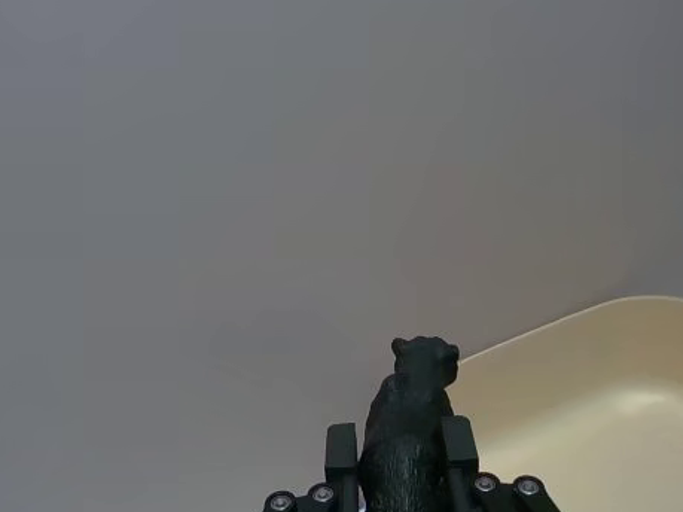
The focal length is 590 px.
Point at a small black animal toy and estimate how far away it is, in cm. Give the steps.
Location: (408, 445)
Opposite edges: (364, 449), (444, 452)
Size in pixels = sqrt((444 - 364)^2 + (452 - 449)^2) = 80 px
Physical size: about 2.2 cm
Distance = focal length * physical size / size in pixels = 590 * 2.2 / 80 = 16.2 cm
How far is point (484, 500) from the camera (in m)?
0.15
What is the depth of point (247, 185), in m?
0.25
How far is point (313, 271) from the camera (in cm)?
28.5
